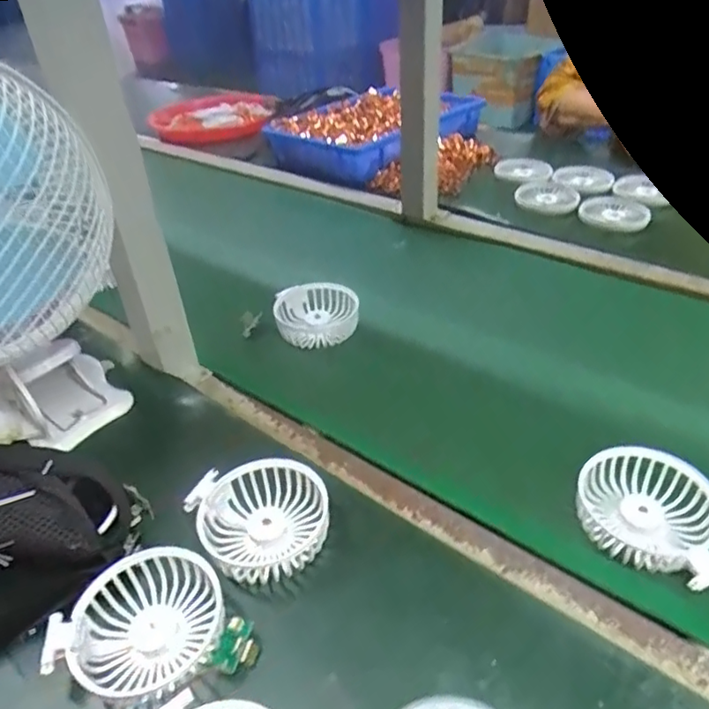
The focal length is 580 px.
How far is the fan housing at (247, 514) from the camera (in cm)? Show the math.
Opposite edges: (184, 509), (329, 509)
Real span ≈ 10.3 cm
Span in pixels = 329 - 184 = 145 px
Depth = focal length · real span / span in pixels = 580 · 10.3 / 145 = 41.2 cm
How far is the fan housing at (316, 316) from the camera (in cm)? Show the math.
Opposite edges: (273, 315), (358, 315)
Real span ≈ 9.3 cm
Span in pixels = 358 - 273 = 85 px
Depth = focal length · real span / span in pixels = 580 · 9.3 / 85 = 63.5 cm
